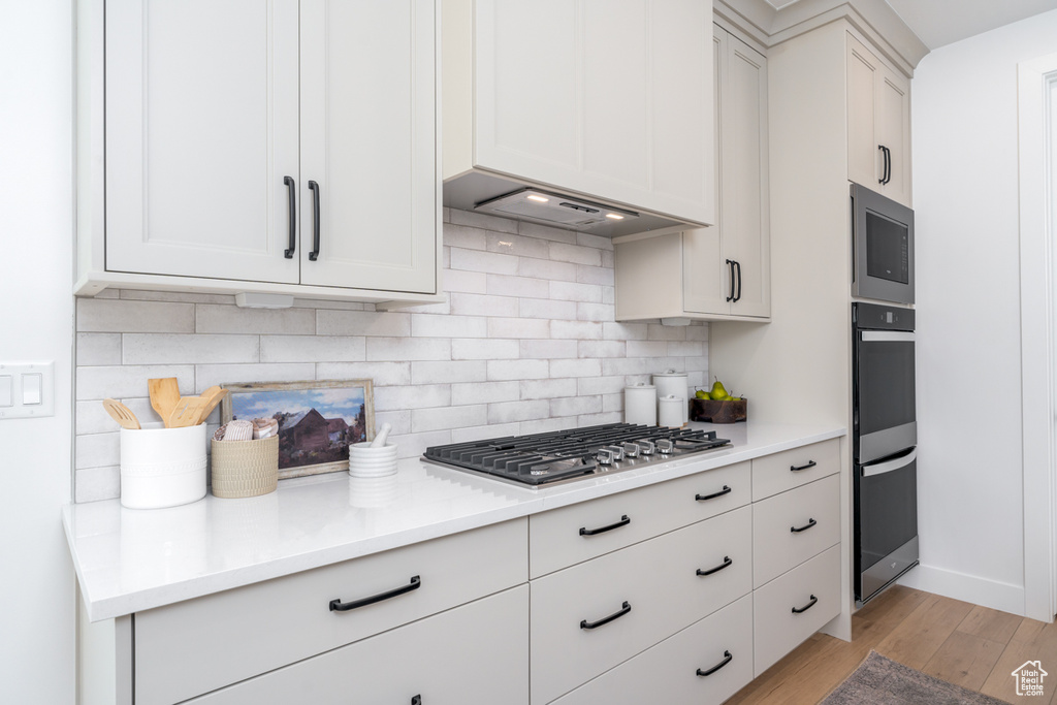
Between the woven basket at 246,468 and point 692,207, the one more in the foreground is the woven basket at 246,468.
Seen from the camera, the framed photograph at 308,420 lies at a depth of 1.9 m.
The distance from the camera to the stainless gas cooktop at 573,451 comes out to 2.1 m.
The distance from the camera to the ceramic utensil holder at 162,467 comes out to 1.5 m.
